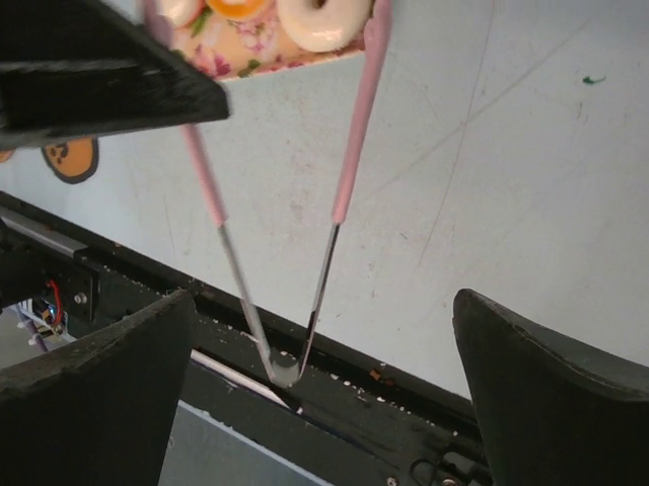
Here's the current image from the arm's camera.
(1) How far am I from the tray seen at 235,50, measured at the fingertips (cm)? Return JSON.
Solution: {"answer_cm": 28.6}
